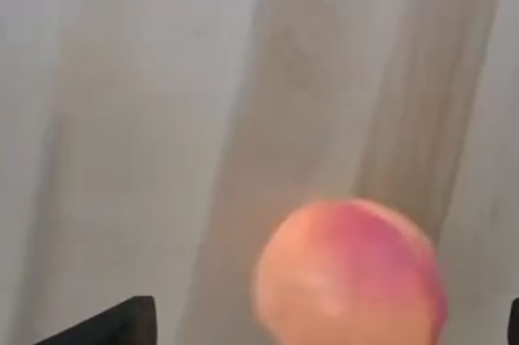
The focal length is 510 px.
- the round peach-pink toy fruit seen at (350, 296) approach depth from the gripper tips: 4cm.
